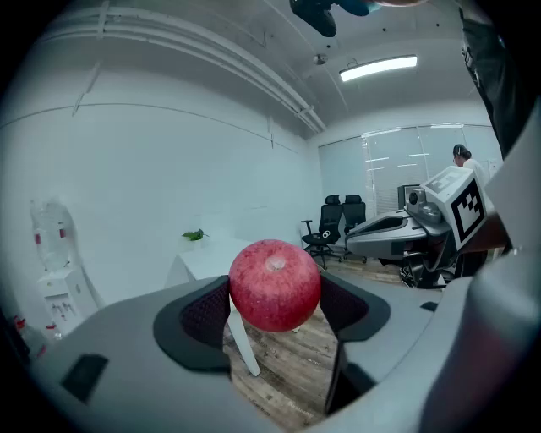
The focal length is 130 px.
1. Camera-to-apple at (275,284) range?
0.07 m
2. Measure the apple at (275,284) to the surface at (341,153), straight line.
2.94 m
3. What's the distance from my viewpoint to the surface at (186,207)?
1.02 m
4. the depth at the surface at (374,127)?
1.71 m
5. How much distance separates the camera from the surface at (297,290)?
0.06 m
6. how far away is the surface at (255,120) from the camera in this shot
1.57 m
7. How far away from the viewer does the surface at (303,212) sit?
2.53 m
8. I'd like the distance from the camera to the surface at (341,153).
2.26 m
